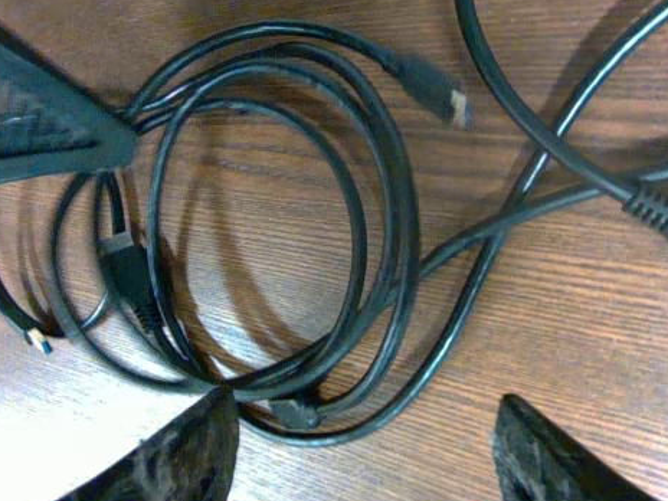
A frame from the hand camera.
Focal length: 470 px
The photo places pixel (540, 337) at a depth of 0.148 m.
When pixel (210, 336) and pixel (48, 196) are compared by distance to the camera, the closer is pixel (210, 336).
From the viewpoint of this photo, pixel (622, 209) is 0.134 m away.
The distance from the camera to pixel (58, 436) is 0.281 m.
